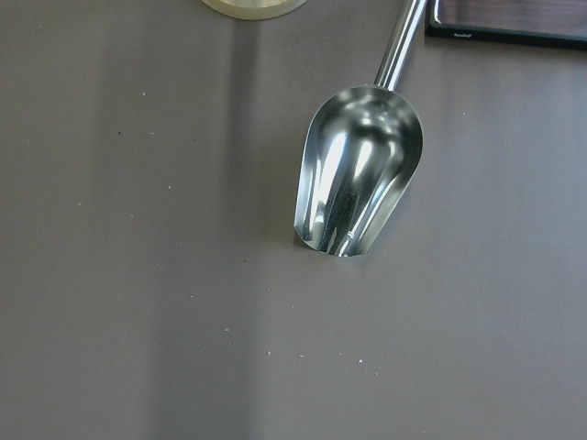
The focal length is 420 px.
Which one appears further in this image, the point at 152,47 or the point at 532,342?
the point at 152,47

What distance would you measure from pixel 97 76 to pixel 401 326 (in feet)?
1.211

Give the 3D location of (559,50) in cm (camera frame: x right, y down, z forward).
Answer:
(25.9, -16.4, 41.2)

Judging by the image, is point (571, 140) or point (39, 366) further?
point (571, 140)

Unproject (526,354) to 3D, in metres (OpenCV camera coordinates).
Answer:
(0.207, 0.121, 0.378)

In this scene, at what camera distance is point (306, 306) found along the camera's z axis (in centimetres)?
38.2

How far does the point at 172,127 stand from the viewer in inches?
15.78

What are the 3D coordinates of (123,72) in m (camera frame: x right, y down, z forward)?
(-0.164, -0.140, 0.407)

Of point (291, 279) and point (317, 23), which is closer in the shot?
point (291, 279)

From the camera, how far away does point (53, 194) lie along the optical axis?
393 millimetres

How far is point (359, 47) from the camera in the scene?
41.1 cm

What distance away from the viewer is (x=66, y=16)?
414mm

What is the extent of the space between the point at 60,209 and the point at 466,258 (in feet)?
1.232

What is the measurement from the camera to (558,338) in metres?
0.379

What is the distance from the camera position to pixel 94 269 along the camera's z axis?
1.265 ft

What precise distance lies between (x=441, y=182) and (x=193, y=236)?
235 mm

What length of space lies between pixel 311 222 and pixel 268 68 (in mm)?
157

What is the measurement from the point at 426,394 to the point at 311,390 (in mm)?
102

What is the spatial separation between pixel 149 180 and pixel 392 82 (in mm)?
237

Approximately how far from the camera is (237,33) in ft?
1.353

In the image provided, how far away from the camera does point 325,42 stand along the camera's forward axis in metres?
0.411
